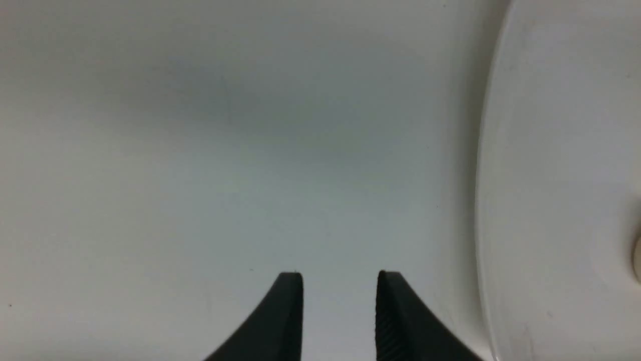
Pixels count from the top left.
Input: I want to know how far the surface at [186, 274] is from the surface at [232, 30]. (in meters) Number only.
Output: 0.110
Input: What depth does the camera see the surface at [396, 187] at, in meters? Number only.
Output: 0.233
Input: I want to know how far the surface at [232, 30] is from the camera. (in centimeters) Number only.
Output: 20.4
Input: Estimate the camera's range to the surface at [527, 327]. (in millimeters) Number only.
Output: 259
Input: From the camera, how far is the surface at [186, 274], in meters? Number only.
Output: 0.196
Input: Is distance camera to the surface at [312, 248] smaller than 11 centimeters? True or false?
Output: False
